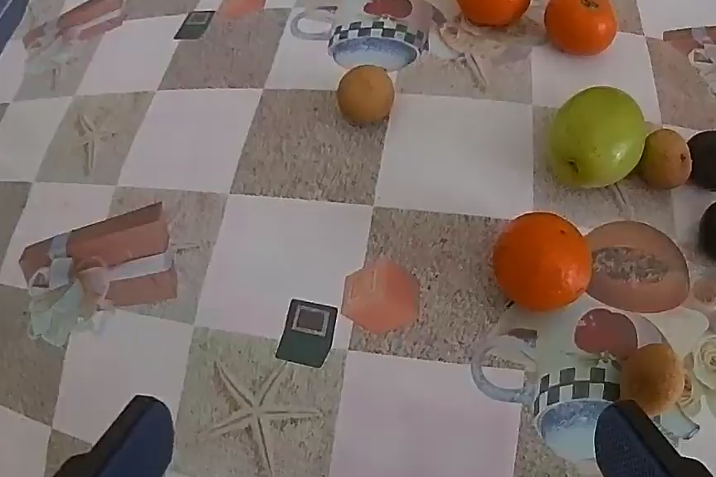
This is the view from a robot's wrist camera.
[request] In the picture, if the small brown fruit located at (365, 94) slid a little to the right, would the sideways gap between the small brown fruit located at (365, 94) and the green apple located at (597, 136) widen?
[reply] no
[request] Rotate the picture 270 degrees clockwise. Does the small brown fruit located at (365, 94) end up below or above the green apple located at (597, 136)?
[reply] below
